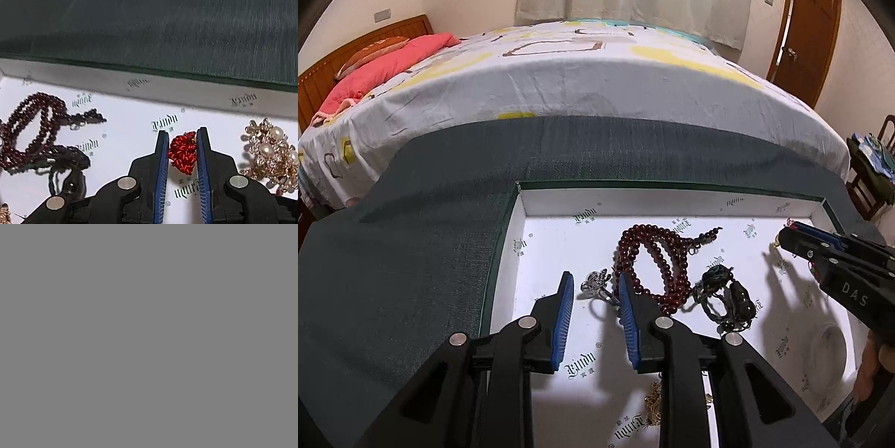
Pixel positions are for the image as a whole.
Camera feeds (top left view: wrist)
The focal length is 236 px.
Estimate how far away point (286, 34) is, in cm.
22.3
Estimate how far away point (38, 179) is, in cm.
13.8
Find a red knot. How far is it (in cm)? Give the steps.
Location: (182, 151)
Edge pixels: (182, 173), (183, 133)
Span in pixels = sqrt((183 - 182)^2 + (173 - 133)^2) = 40 px
Physical span ≈ 2.2 cm
Distance from the camera = focal length * physical span / span in pixels = 236 * 2.2 / 40 = 13.0 cm
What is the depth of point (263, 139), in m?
0.135
